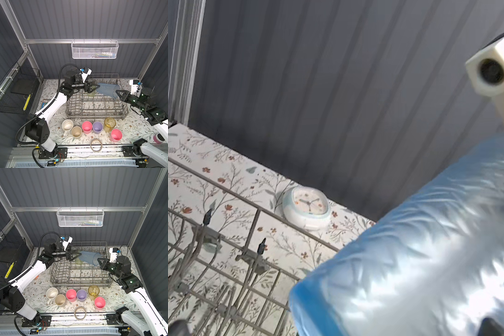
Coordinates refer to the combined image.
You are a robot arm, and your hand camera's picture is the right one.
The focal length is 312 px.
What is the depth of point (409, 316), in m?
0.10
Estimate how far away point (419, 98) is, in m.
0.65
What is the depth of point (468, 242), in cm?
11.7
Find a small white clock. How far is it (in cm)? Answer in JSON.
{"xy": [305, 207], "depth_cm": 64.3}
